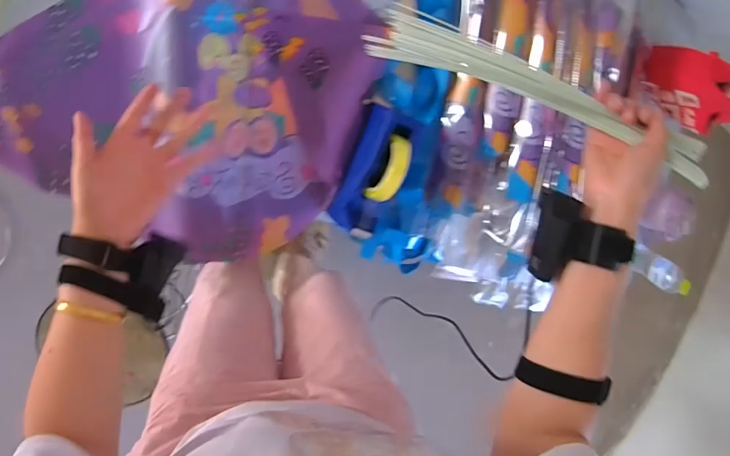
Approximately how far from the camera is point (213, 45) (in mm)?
604

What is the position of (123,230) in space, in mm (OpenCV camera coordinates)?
(-211, 3, 360)

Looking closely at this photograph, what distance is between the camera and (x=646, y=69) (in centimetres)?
82.7

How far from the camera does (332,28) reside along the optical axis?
0.667 meters

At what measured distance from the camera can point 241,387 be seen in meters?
0.534

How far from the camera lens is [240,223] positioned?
2.423ft

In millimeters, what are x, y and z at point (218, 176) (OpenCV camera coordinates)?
(-228, -81, 683)

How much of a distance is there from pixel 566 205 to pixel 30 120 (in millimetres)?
754

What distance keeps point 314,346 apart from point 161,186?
348 mm

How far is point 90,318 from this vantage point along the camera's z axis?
0.335 metres

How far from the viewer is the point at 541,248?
371mm

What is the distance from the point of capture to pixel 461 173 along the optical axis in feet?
2.496

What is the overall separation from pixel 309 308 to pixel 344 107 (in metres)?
0.316

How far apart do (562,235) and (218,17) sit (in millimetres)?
540

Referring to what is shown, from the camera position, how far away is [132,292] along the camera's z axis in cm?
37.2

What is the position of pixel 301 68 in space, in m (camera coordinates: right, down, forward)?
(-0.092, -0.251, 0.680)
